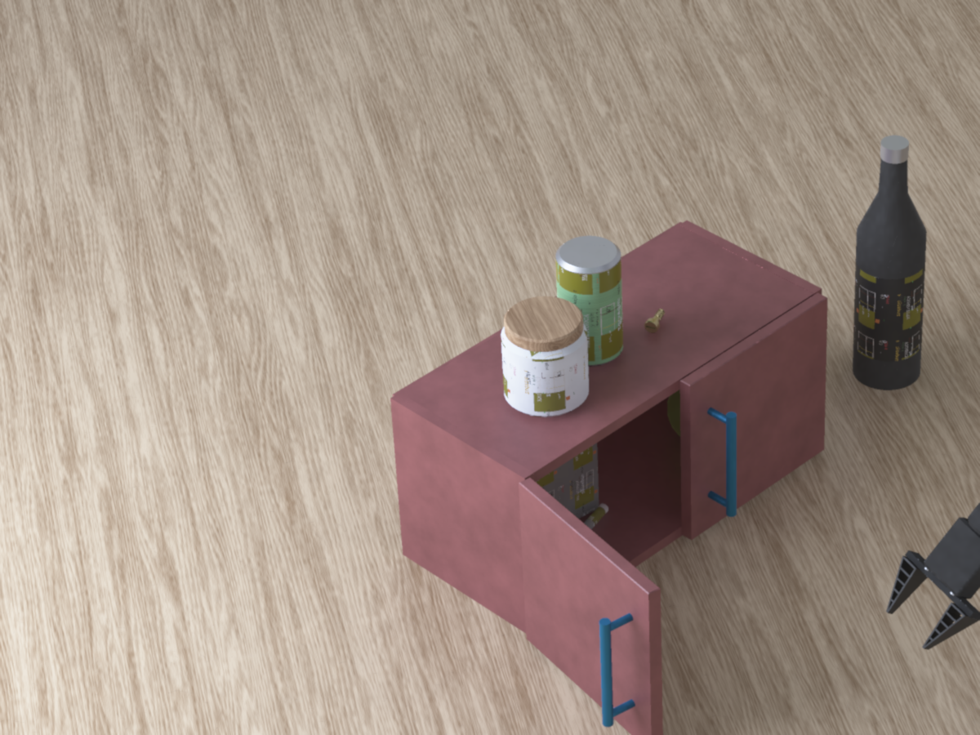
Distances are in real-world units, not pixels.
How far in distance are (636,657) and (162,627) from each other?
53.2cm

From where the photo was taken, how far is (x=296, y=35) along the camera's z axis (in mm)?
4170

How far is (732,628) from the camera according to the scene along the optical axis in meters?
3.162

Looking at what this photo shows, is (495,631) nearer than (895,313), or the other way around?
(495,631)

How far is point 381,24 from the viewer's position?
13.728ft

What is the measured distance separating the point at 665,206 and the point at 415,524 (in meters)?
0.727

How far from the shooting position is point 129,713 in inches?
122.02

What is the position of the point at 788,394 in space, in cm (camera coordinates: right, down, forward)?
(31.5, 2.8, 329.1)

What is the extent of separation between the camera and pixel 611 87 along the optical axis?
4.025m

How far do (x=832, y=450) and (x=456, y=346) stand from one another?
1.529ft

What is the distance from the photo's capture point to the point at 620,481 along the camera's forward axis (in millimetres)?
3343

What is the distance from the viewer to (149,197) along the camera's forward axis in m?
3.863

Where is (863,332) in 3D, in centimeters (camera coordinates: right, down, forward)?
(41.3, -3.8, 344.5)

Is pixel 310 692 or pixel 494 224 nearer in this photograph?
pixel 310 692

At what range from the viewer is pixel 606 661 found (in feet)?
9.669

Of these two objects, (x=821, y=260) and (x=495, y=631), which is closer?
(x=495, y=631)

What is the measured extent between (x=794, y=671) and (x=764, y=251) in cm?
74.5
